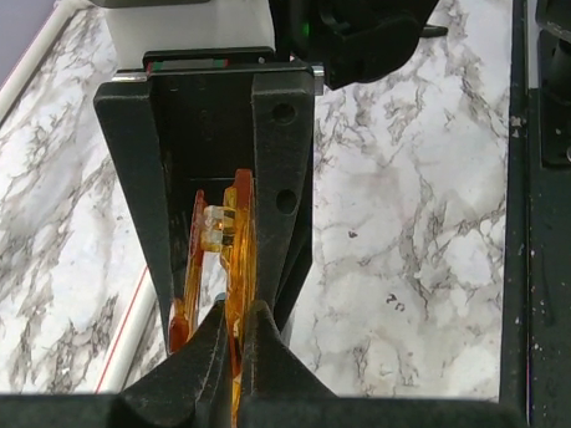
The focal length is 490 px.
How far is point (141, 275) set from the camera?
0.517 metres

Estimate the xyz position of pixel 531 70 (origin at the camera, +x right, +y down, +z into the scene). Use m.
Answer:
(0.274, -0.159, 0.564)

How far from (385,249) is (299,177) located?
0.312 metres

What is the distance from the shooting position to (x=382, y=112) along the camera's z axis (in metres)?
0.579

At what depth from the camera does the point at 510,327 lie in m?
0.408

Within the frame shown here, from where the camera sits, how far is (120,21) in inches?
6.89

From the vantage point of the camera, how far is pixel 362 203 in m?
0.512

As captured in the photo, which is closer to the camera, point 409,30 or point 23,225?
point 409,30

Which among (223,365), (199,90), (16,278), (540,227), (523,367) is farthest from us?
(16,278)

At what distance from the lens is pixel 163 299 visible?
0.625ft

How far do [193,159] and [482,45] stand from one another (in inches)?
20.48

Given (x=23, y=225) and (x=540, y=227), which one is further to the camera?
(x=23, y=225)

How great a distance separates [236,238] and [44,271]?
1.693ft

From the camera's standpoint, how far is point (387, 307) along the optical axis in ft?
1.445

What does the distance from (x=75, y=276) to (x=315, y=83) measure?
449 mm

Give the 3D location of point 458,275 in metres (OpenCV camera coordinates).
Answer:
(0.156, 0.056, 0.444)

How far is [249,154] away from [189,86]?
36mm

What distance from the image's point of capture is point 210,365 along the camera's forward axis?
9.2 cm

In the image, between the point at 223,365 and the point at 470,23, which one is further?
the point at 470,23

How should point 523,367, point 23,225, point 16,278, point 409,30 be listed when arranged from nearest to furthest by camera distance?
point 409,30
point 523,367
point 16,278
point 23,225

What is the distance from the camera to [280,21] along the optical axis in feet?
0.839

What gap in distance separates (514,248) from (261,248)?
342mm

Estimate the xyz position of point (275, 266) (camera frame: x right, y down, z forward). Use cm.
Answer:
(-0.4, 2.0, 18.7)
